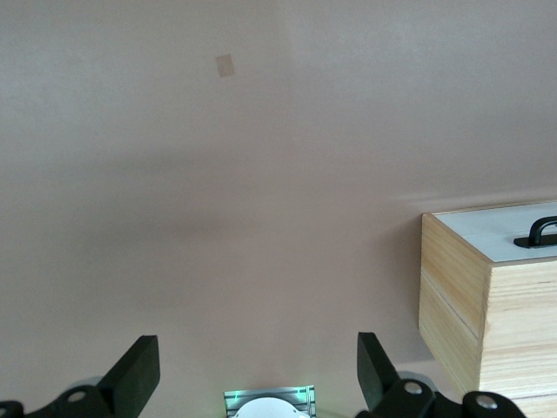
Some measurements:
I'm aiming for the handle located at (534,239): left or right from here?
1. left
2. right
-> 2
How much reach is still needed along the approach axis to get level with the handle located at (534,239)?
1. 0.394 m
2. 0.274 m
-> 2
